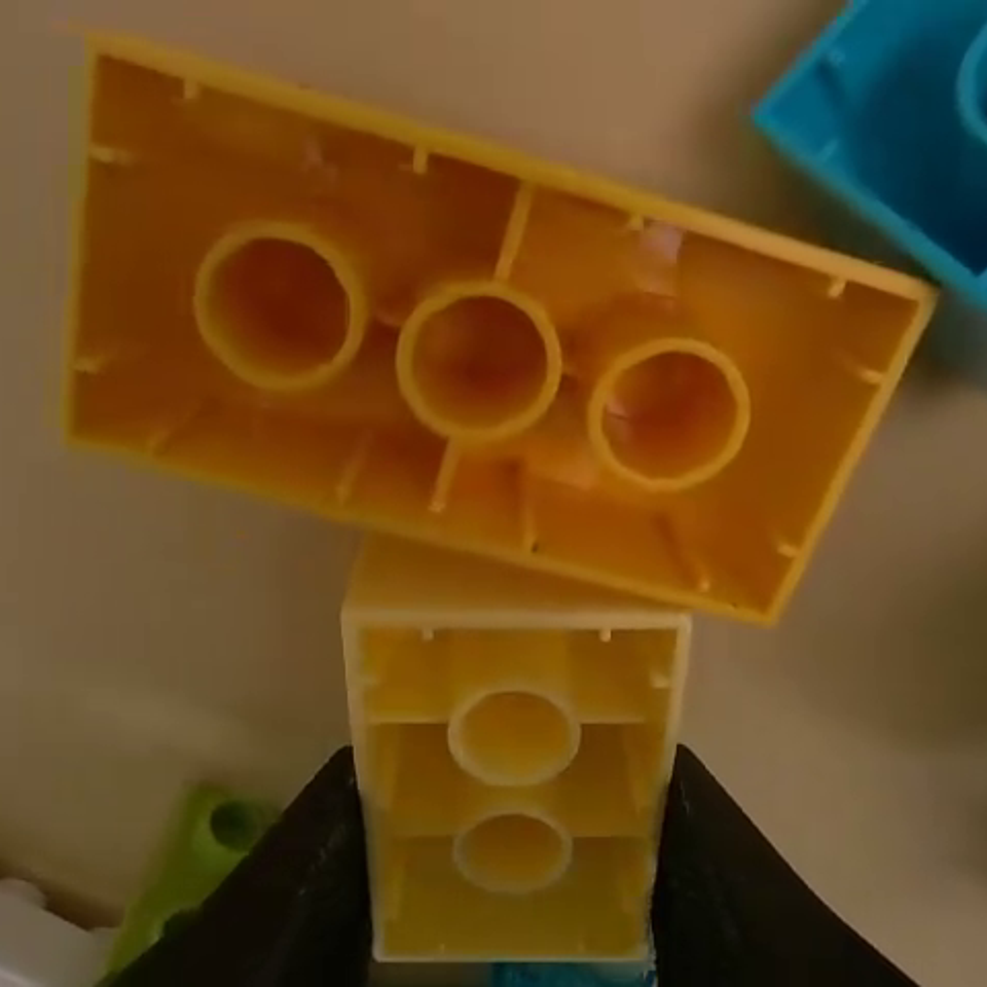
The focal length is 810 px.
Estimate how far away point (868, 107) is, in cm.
6.7
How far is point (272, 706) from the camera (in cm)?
10.8
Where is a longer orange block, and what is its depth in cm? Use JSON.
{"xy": [367, 216], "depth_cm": 6.7}
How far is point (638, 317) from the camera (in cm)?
6.7
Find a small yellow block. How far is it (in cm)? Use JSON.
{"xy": [515, 790], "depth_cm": 8.4}
